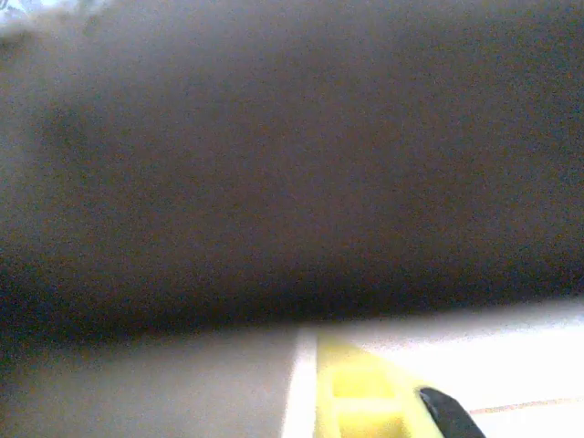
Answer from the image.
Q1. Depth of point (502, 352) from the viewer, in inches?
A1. About 6.2 in

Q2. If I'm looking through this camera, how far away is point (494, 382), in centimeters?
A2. About 15.4 cm

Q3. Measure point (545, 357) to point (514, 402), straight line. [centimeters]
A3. About 2.5 cm

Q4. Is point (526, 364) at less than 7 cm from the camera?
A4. No

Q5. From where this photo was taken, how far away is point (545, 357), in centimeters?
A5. About 15.5 cm

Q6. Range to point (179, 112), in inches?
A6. About 4.9 in

